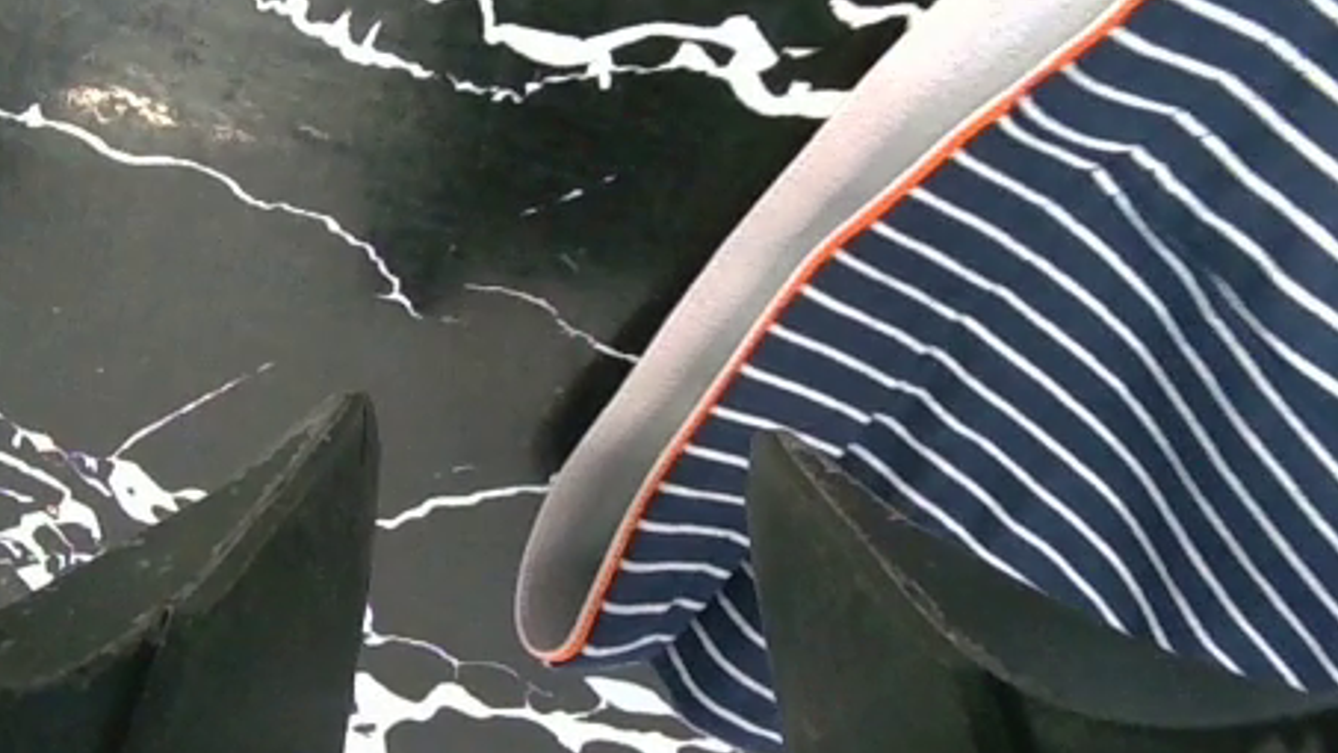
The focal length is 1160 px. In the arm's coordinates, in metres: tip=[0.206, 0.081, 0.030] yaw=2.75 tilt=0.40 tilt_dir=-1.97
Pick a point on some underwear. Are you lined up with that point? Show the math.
Underwear: at (1120, 282)
Going straight down, the gripper lands at: (551, 357)
Gap right in the image: about 0.077 m
Gap up in the image: about 0.016 m
Image right, in the arm's axes = (cos(yaw), sin(yaw)) = (cos(2.75), sin(2.75)) = (-0.924, 0.382)
Image up, in the arm's axes = (-sin(yaw), cos(yaw)) = (-0.382, -0.924)
Move = gap right * image right + gap up * image up = 0.077 * (-0.924, 0.382) + 0.016 * (-0.382, -0.924) = (-0.077, 0.015) m
New position = tip + move = (0.206, 0.081) + (-0.077, 0.015) = (0.129, 0.096) m
Distance to move = sqrt((-0.077)^2 + 0.015^2) = 0.078 m
Lined up (within 0.02 m)? 0.078 >= 0.02, so no
